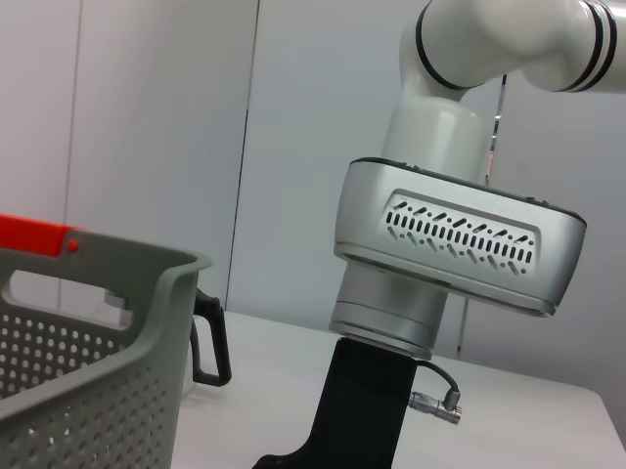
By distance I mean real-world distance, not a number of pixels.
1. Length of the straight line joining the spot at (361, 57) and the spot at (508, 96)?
roughly 22.8 centimetres
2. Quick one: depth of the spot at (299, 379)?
roughly 70.8 centimetres
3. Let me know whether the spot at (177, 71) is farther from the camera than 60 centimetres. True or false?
true
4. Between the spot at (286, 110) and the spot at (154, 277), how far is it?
roughly 60.9 centimetres
